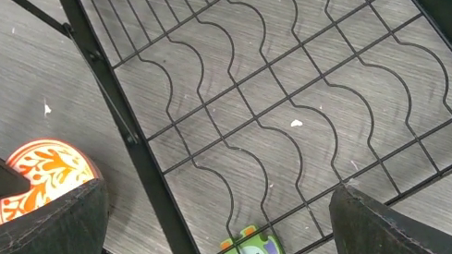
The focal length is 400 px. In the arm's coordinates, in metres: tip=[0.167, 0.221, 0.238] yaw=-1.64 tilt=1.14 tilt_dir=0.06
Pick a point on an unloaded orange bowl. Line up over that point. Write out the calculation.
Unloaded orange bowl: at (47, 160)
Spot straight below the gripper: (288, 224)
Offset right in the image ~ -0.222 m
Offset up in the image ~ 0.060 m
Image right, in the arm's axes = (cos(yaw), sin(yaw)) = (cos(-1.64), sin(-1.64)) = (-0.069, -0.998)
Image up, in the arm's axes = (-sin(yaw), cos(yaw)) = (0.998, -0.069)
Move = offset right * image right + offset up * image up = -0.222 * (-0.069, -0.998) + 0.060 * (0.998, -0.069) = (0.075, 0.217) m
New position = tip + move = (0.167, 0.221) + (0.075, 0.217) = (0.242, 0.438) m
Distance to move = sqrt(0.075**2 + 0.217**2) = 0.230 m
Lined up already (within 0.02 m)? 0.230 >= 0.02, so no
